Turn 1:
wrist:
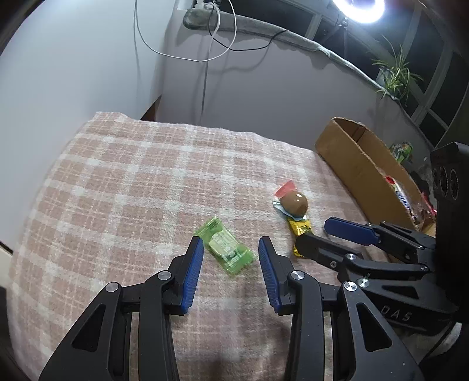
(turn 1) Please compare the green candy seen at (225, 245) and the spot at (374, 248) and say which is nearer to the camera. green candy seen at (225, 245)
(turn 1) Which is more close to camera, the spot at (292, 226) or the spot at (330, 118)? spot at (292, 226)
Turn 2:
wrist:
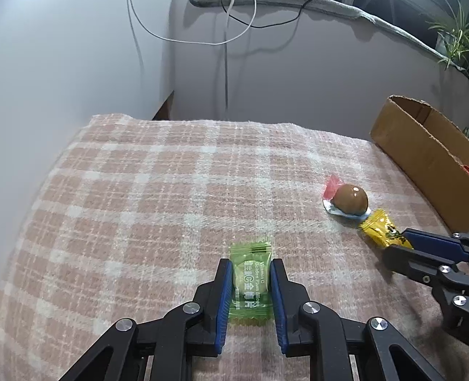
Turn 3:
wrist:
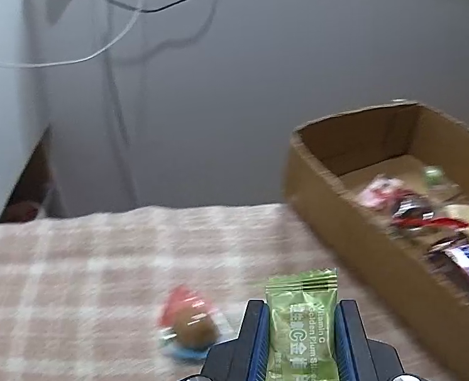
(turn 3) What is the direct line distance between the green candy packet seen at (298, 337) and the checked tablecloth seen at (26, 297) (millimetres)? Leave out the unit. 206
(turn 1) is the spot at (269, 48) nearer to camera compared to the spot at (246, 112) Yep
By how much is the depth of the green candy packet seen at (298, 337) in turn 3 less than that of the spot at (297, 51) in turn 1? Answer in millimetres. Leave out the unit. 299
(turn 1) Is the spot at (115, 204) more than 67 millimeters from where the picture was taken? Yep
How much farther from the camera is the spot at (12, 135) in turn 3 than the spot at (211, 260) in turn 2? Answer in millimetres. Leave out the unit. 394
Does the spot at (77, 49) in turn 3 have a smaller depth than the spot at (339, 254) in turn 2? Nope
